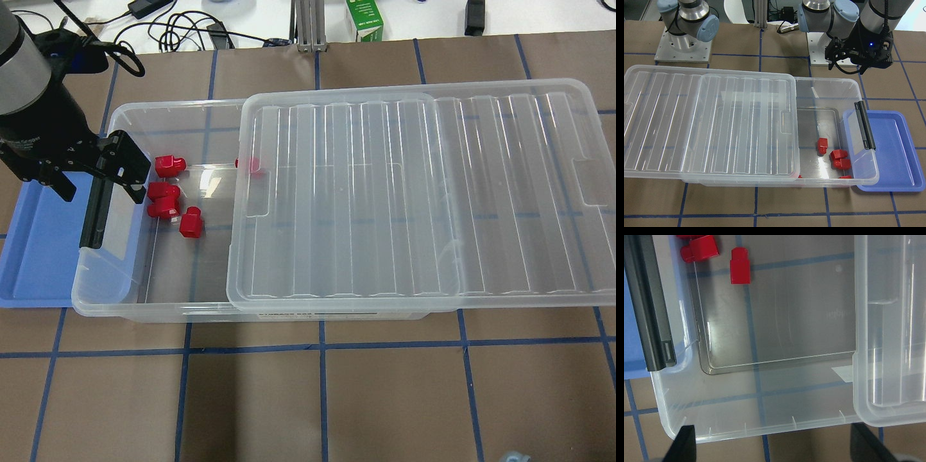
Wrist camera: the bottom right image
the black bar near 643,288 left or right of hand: left
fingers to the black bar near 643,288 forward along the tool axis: 11.7 centimeters
